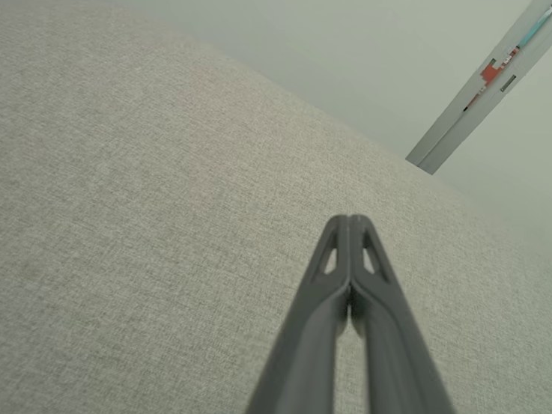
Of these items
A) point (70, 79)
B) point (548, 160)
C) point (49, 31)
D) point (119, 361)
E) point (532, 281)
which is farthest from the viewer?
point (548, 160)

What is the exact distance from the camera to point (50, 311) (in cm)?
16.9

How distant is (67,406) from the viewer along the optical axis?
150 mm

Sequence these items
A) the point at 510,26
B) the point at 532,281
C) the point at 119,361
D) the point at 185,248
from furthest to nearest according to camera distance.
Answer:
the point at 510,26, the point at 532,281, the point at 185,248, the point at 119,361

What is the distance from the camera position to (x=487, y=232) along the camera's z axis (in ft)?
1.283

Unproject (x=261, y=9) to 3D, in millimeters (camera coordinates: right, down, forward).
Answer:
(-26, -360, 672)

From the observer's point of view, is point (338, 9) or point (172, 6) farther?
point (172, 6)

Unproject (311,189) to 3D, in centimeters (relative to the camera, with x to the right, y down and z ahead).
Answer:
(3.0, -1.5, 29.8)

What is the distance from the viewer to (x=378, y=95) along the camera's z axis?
70.0cm

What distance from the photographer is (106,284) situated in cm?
18.5

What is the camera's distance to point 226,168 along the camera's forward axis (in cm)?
27.2

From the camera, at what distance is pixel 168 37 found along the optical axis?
1.317 feet

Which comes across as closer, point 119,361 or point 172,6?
point 119,361

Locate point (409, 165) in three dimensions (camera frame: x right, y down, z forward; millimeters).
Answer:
(164, -52, 434)

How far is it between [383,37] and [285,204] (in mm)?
516

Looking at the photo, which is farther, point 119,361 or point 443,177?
point 443,177

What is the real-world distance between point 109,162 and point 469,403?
26.8 cm

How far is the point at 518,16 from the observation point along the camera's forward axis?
56.1cm

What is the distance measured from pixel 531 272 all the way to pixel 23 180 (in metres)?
0.452

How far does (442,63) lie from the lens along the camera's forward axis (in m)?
0.636

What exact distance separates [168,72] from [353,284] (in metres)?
0.318

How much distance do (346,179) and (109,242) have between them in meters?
0.204

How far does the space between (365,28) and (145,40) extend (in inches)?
16.69
